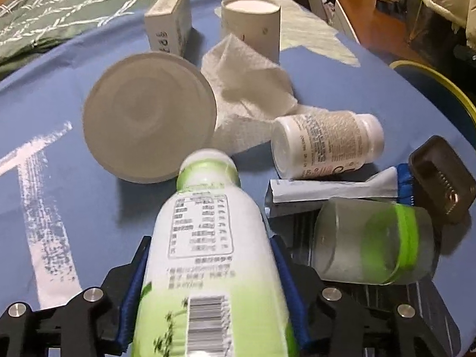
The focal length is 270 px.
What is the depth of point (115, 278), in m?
0.085
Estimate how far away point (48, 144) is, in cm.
24.3
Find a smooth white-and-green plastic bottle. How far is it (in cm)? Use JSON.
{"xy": [216, 353], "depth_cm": 5.7}
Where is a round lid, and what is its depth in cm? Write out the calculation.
Location: (149, 112)
Edges: (99, 163), (197, 68)
Span in pixels = √((197 − 99)² + (163 − 68)²) = 136 px
Real span ≈ 9.2 cm
Distance from the camera = focal length × real span ÷ span in pixels = 270 × 9.2 ÷ 136 = 18.3 cm
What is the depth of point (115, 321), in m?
0.067
